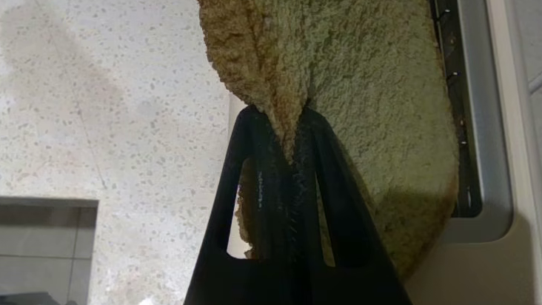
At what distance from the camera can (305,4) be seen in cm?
13.1

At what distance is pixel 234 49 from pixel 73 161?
27.9cm

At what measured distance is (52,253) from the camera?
1171mm

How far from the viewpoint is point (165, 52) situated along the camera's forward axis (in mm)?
393

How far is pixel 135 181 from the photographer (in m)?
0.360

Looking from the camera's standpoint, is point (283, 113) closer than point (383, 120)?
Yes

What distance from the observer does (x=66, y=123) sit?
0.370m

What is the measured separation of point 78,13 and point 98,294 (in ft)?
0.769

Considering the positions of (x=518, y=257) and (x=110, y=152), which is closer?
(x=518, y=257)

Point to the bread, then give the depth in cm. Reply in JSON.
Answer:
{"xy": [343, 66], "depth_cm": 14.2}

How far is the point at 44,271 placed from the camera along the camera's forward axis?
115.9cm

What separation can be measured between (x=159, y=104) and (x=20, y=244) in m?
1.003

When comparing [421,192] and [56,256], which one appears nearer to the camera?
[421,192]

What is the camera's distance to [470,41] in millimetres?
219

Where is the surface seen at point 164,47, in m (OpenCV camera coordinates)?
(-0.090, -0.088, 0.394)

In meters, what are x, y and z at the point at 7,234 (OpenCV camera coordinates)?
(-0.674, 0.210, 1.180)

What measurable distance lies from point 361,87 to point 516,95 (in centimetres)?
9.7

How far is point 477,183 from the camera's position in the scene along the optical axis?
20.2cm
